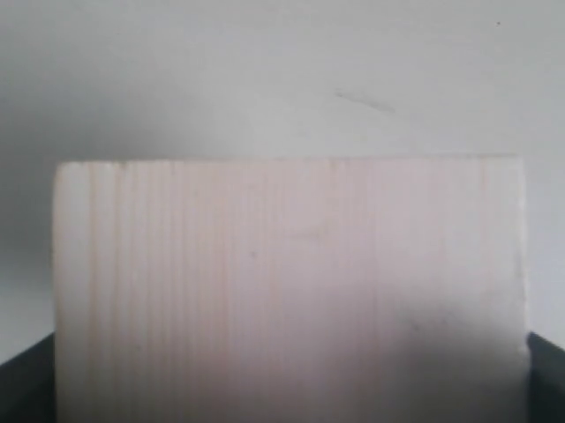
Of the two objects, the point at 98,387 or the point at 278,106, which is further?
the point at 278,106

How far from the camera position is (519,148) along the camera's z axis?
214 mm

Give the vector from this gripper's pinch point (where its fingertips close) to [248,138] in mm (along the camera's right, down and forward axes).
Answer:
(-18, -61, 94)

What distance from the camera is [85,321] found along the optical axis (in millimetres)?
64

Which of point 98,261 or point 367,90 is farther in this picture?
point 367,90

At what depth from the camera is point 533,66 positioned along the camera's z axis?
0.707 ft

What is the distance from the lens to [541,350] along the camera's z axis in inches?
2.68

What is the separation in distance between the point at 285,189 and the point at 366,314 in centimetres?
2.2

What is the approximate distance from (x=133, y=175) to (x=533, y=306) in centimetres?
21.2

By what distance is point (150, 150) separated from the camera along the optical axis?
21.3 centimetres

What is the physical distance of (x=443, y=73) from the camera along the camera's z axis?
21.5 centimetres

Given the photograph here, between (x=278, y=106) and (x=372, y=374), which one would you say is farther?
(x=278, y=106)

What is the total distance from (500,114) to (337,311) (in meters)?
0.190

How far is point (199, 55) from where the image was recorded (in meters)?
0.215

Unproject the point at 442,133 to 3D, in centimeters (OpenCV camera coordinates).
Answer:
(7.9, -3.0, 21.4)

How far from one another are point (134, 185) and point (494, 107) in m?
0.200

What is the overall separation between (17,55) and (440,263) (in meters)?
0.229

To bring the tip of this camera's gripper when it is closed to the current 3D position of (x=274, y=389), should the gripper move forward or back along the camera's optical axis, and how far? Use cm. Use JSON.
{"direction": "back", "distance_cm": 5.9}

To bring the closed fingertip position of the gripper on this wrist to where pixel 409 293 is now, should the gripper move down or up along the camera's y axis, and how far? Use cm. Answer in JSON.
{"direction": "up", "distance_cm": 1.9}

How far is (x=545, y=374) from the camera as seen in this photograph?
0.062 m

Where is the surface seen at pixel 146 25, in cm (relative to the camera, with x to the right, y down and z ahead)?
(-6.6, -8.3, 21.6)

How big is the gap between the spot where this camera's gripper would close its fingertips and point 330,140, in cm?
11.4

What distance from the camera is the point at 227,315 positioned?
6.3 cm

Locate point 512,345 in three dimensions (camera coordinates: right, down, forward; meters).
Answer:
(0.034, 0.022, 0.064)
